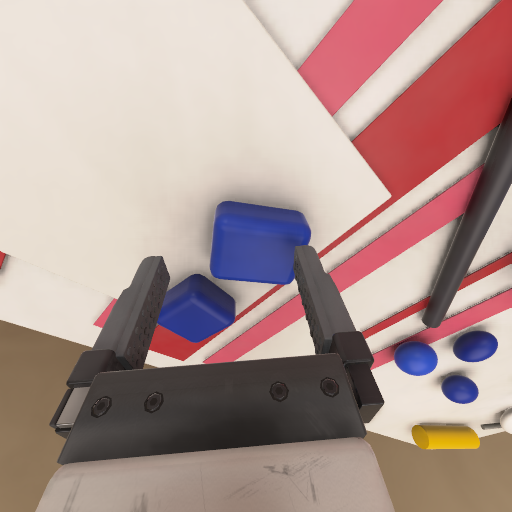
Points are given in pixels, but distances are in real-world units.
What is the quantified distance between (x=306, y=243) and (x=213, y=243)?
56 mm

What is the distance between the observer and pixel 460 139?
0.135 meters

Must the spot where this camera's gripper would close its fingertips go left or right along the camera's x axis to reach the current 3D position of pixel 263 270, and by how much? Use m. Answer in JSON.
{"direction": "right", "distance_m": 0.019}

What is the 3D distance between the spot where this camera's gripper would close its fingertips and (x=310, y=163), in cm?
7.2

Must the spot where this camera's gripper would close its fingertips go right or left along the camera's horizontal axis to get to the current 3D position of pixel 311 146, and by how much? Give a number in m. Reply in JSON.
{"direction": "right", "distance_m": 0.044}

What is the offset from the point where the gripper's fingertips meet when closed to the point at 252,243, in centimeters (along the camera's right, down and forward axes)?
(1.2, -1.1, 0.9)

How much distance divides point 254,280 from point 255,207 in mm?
48

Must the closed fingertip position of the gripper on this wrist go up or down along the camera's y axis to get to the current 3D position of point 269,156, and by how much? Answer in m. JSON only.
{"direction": "up", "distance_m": 0.059}

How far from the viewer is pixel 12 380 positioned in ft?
3.728

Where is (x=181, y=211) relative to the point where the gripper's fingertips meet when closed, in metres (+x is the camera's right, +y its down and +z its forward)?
(-0.033, -0.031, 0.020)

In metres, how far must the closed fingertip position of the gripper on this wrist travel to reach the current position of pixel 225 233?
0.017

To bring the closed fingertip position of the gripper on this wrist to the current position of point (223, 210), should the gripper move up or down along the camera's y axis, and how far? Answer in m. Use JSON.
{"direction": "up", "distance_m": 0.030}

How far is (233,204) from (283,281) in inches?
2.39

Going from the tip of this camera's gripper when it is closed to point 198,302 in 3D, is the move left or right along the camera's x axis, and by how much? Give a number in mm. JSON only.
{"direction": "left", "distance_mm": 27}

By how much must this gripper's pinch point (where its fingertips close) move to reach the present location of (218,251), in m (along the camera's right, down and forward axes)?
(-0.009, -0.006, 0.012)

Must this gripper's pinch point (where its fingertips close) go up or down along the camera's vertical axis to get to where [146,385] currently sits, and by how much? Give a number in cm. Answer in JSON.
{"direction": "down", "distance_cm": 3.1}

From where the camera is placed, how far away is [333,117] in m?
0.127

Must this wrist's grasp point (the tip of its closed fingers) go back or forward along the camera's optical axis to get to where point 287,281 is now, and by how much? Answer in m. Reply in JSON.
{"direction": "forward", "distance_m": 0.031}

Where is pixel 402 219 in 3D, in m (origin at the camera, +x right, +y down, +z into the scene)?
(0.106, -0.026, 0.171)

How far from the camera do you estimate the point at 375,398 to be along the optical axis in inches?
2.66
